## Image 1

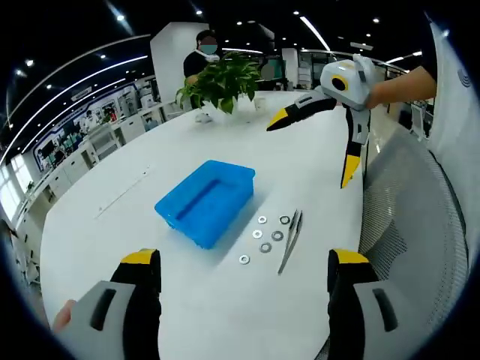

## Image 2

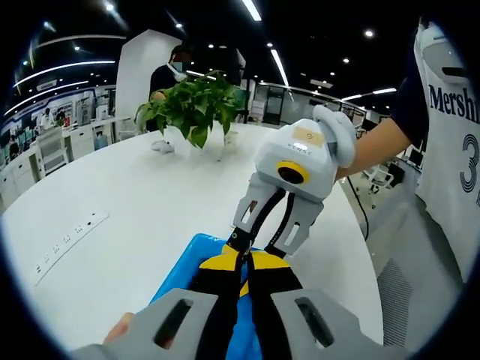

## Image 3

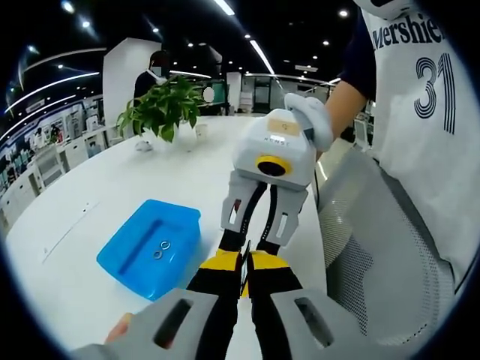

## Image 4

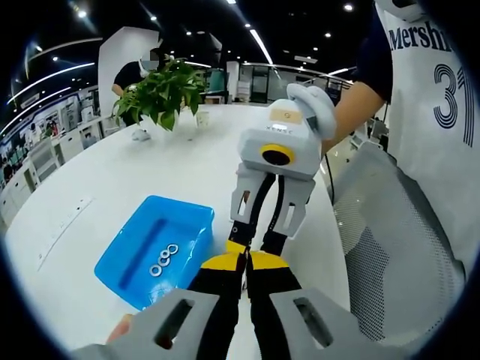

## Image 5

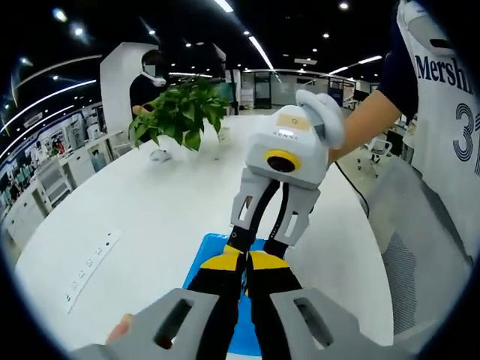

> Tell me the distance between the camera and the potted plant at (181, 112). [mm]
444 mm
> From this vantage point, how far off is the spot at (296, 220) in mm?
147 mm
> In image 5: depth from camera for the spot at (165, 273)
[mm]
217 mm
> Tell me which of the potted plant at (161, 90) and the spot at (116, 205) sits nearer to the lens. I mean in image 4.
The spot at (116, 205)
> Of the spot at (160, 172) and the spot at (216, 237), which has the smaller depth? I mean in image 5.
The spot at (216, 237)
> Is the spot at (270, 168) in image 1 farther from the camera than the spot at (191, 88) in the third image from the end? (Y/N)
N
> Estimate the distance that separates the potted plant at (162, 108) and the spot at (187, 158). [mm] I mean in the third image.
221 mm
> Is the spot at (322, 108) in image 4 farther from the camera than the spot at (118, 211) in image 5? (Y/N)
N
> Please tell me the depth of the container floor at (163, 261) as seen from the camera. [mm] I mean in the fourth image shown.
188 mm
